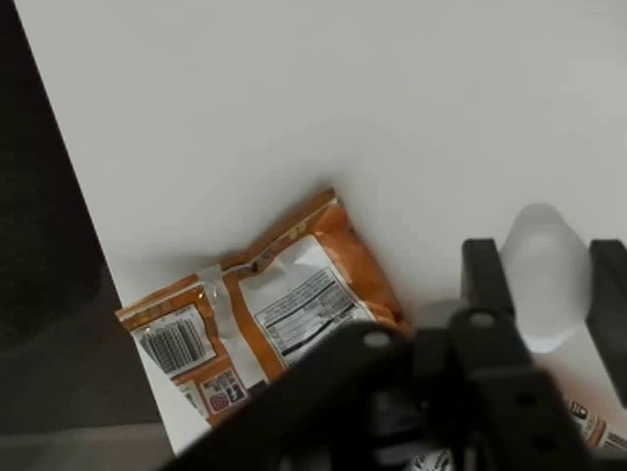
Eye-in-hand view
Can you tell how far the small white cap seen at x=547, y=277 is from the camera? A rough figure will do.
6in
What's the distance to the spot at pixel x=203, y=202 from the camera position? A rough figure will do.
15in
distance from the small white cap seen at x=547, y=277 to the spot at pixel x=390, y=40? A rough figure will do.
7in
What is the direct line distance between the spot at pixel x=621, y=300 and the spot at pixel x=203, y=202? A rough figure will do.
10in
